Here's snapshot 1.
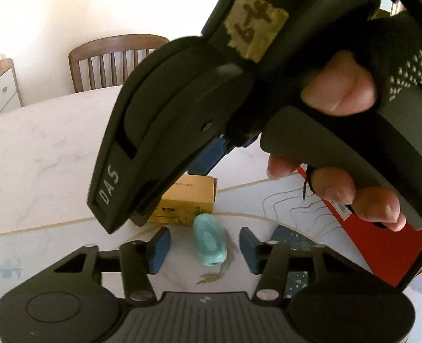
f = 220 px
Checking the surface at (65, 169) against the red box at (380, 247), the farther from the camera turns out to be the surface at (65, 169).
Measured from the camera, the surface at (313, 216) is twenty centimetres away.
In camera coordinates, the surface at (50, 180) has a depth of nineteen centimetres.
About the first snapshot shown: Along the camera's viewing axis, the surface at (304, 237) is eighteen centimetres out.
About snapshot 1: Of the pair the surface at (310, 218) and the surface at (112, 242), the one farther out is the surface at (310, 218).
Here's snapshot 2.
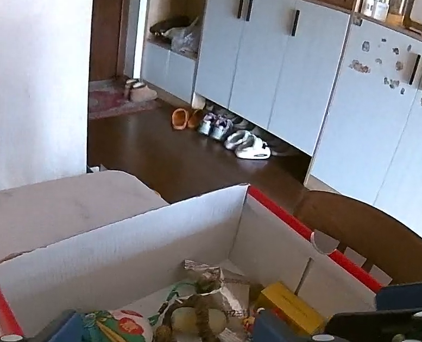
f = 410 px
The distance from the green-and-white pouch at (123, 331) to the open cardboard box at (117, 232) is nine centimetres.
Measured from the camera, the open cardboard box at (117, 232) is thirty-five centimetres away.
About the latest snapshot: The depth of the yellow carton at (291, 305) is thirty-nine centimetres.
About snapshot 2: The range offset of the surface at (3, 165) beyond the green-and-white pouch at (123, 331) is ninety-two centimetres.
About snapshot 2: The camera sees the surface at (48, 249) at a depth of thirty centimetres.
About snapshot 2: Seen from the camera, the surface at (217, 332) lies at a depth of thirty-four centimetres.
